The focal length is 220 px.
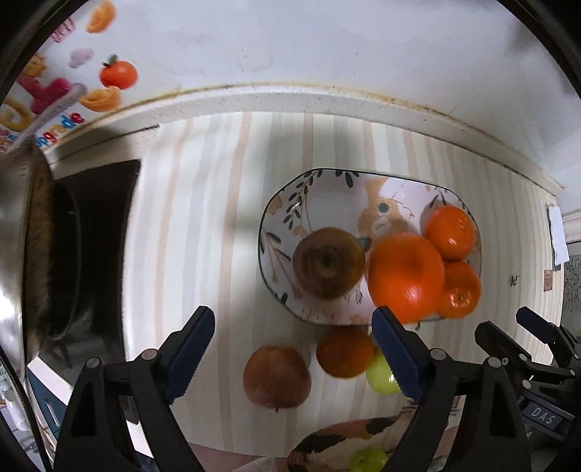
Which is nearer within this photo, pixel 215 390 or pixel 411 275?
pixel 411 275

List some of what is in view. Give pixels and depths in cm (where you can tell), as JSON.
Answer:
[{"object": "patterned bowl", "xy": [320, 196], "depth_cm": 23.4}, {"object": "brown apple", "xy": [329, 263], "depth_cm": 17.3}, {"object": "white wall", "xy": [327, 47]}, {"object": "orange fruit", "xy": [343, 352], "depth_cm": 18.0}, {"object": "metal pot", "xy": [22, 254]}, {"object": "green fruit", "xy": [380, 376], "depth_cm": 18.0}]

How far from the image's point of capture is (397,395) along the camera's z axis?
218 millimetres

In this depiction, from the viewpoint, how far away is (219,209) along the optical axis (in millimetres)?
243

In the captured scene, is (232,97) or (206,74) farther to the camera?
(232,97)

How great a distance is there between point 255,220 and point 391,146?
8.08 inches

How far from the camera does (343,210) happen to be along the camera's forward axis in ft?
0.777

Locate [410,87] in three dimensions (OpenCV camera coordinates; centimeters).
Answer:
(14.7, -19.6, 19.4)

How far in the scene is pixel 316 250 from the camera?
0.584 ft

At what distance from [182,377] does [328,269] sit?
0.426ft

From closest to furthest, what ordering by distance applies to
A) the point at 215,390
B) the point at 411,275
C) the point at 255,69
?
1. the point at 411,275
2. the point at 255,69
3. the point at 215,390

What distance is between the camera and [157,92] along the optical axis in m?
0.205

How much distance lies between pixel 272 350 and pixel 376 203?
0.191 meters

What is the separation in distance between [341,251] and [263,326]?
0.397ft

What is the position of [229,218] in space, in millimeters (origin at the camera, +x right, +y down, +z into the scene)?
(-70, -31, 242)

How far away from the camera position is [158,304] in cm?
22.7

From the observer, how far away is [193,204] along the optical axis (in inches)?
9.56

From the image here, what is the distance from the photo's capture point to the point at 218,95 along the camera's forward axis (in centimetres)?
22.1
